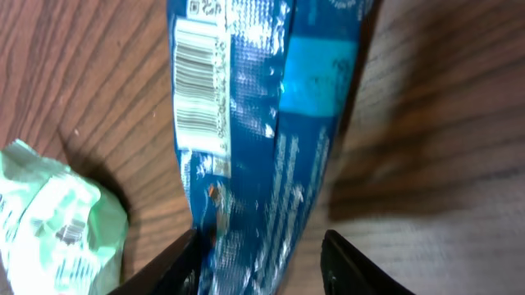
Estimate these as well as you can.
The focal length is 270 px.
TCP advance needed to reach the green snack bag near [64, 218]:
4.0 cm.
fingertip offset to the blue wrapper:
Right by 0.1 cm, up by 6.5 cm, back by 0.5 cm.
L/R of the green snack bag w.r.t. gripper:
Left.
